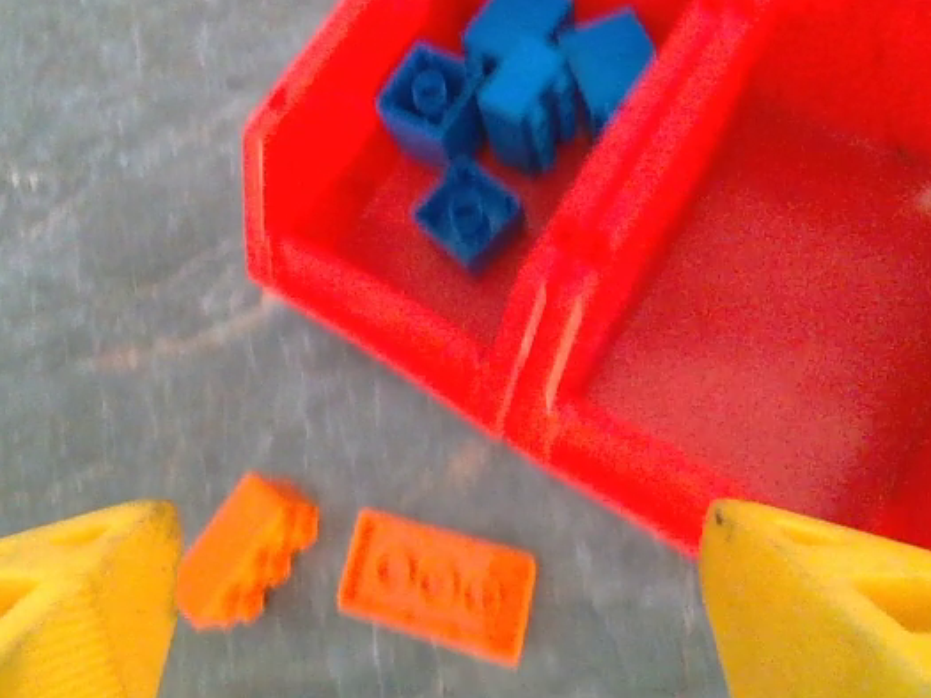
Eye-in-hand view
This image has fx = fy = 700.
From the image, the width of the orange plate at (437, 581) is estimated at 0.036 meters.
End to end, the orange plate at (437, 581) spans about 0.066 meters.
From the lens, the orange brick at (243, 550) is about 0.235 meters away.
